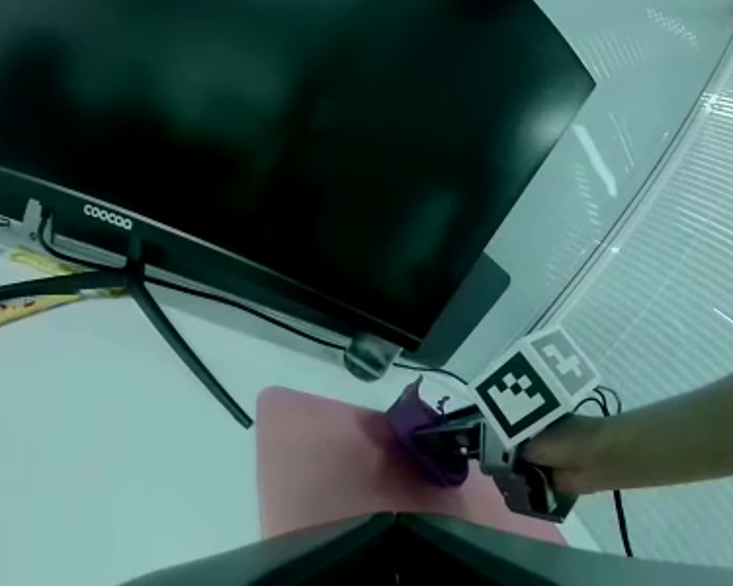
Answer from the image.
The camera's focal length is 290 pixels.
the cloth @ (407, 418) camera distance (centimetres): 32.2
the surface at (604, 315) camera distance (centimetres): 56.8
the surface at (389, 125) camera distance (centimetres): 23.2
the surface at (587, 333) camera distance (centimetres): 58.4
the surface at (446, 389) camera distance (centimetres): 55.9
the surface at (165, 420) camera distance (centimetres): 19.7
